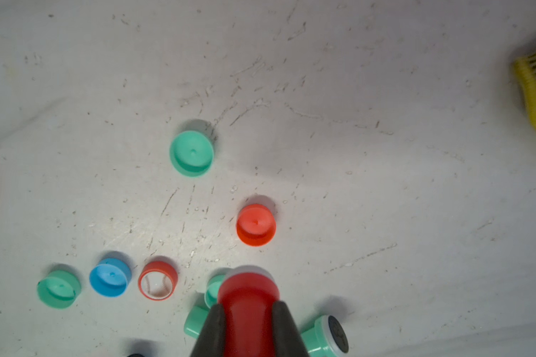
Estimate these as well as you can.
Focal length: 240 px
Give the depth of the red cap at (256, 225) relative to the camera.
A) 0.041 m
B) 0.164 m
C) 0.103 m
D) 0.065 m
B
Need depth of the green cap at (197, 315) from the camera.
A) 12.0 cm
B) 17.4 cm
B
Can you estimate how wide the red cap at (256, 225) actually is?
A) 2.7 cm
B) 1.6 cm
A
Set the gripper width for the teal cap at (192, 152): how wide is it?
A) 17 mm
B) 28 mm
B
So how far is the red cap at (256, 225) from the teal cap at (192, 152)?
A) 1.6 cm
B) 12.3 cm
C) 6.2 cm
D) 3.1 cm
C
